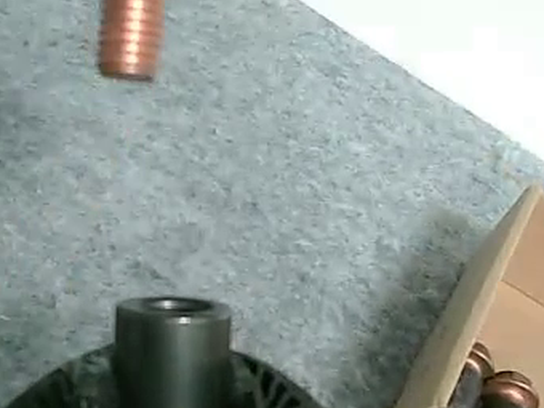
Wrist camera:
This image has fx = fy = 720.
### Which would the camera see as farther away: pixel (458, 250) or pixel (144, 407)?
pixel (458, 250)

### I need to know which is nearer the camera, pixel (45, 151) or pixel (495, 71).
pixel (45, 151)

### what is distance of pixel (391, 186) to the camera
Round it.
about 37 centimeters

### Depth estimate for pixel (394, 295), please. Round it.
about 31 centimeters

